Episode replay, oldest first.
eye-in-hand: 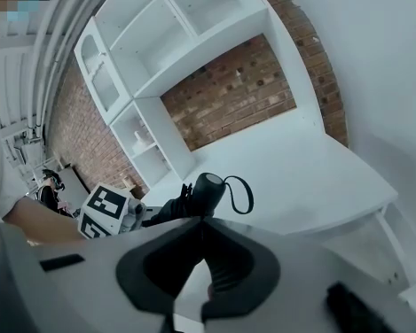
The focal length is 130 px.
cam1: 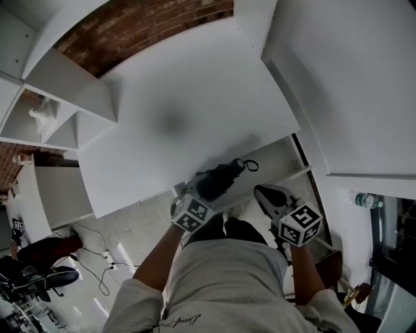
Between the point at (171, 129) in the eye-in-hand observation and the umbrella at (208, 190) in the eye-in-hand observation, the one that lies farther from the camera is the point at (171, 129) in the eye-in-hand observation.
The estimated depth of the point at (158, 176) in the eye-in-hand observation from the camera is 37.5 inches.
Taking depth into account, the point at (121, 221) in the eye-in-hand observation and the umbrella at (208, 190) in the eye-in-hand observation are 5.3 inches apart.
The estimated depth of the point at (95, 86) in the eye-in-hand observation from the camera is 23.4 inches.
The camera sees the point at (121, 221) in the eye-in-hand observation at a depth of 6.7 inches.
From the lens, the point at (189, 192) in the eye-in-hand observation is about 7.8 inches away.
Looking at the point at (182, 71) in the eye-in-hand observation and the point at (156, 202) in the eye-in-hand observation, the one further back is the point at (156, 202) in the eye-in-hand observation.
